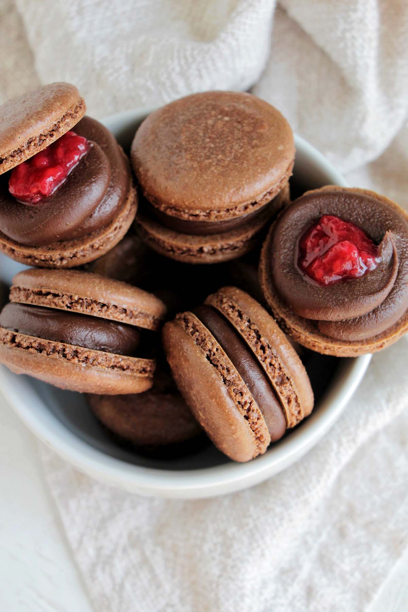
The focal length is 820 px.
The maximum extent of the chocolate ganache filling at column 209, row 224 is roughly four centimetres.
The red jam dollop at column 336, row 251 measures two centimetres across.
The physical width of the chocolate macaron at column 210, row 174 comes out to four centimetres.
